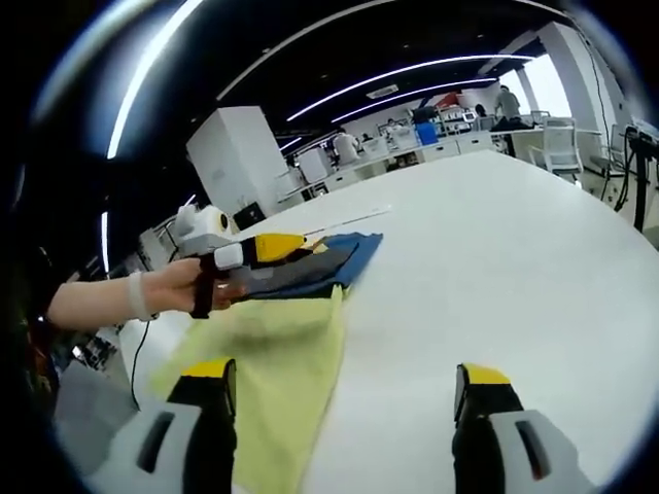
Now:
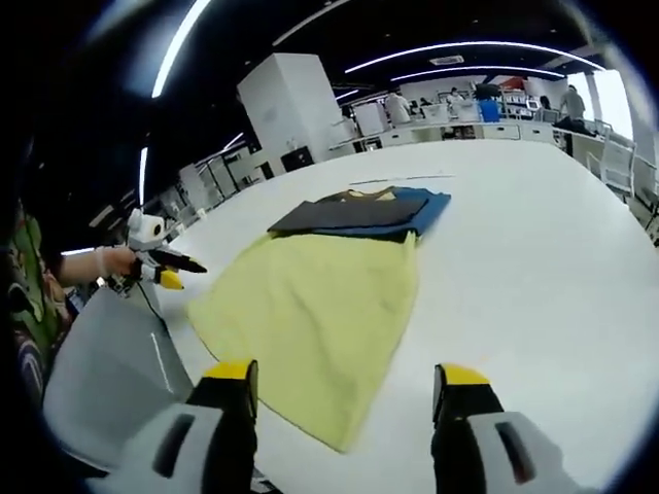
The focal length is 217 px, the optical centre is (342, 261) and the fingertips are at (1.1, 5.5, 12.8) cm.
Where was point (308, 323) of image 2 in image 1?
[248, 392]
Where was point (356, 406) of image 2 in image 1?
[293, 471]
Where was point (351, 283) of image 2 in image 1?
[282, 348]
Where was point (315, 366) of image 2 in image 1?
[255, 435]
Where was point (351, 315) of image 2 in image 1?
[282, 381]
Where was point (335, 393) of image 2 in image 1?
[274, 459]
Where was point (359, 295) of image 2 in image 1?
[289, 361]
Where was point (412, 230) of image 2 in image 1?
[337, 283]
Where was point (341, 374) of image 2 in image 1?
[277, 441]
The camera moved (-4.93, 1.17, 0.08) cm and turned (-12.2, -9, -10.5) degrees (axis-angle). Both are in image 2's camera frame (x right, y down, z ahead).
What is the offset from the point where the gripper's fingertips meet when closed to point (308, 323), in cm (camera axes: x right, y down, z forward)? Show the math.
Match in image 1: (248, 392)
Lens distortion: too large to triangulate
Estimated depth ≈ 20.6 cm
Right of the camera ≈ -3.4 cm
Down from the camera ≈ 6.1 cm
Offset = (right, down, depth) − fingertips = (-3.4, 6.1, 20.6) − (1.1, 5.5, 12.8) = (-4.5, 0.6, 7.8) cm
Between the fingers? no
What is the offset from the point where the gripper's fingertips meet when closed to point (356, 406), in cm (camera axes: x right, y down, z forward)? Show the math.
Match in image 1: (293, 471)
Lens distortion: too large to triangulate
Estimated depth ≈ 12.5 cm
Right of the camera ≈ 0.9 cm
Down from the camera ≈ 9.9 cm
Offset = (right, down, depth) − fingertips = (0.9, 9.9, 12.5) − (1.1, 5.5, 12.8) = (-0.2, 4.4, -0.3) cm
Between the fingers? no
